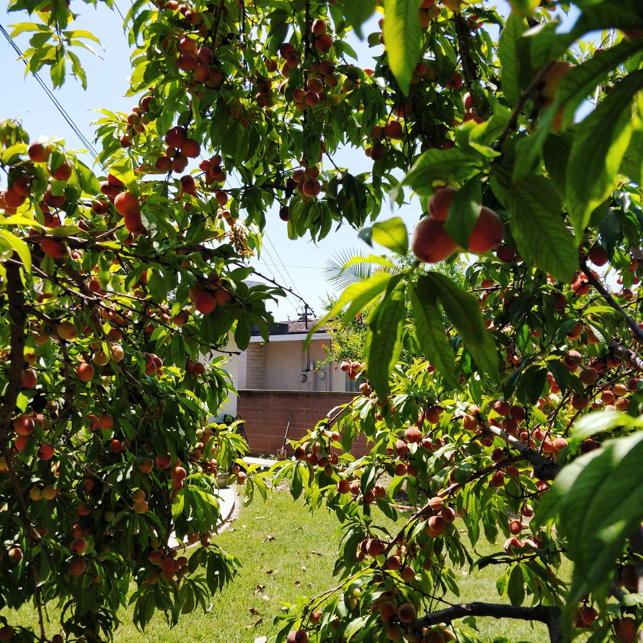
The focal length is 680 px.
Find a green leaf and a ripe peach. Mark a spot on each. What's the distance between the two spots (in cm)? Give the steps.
Green leaf: pixel (432, 331), depth ≈ 75.1 cm
Ripe peach: pixel (432, 241), depth ≈ 74.1 cm
Offset in the image plane ≈ 9.9 cm
Depth offset = 75.1 - 74.1 = 1.0 cm
Straight-line distance = √(offset in the image plane² + depth offset²) = √(9.9² + 1.0²) = 10.0 cm
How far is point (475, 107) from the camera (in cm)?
91.7
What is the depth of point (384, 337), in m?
0.74
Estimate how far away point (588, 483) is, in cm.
68.4
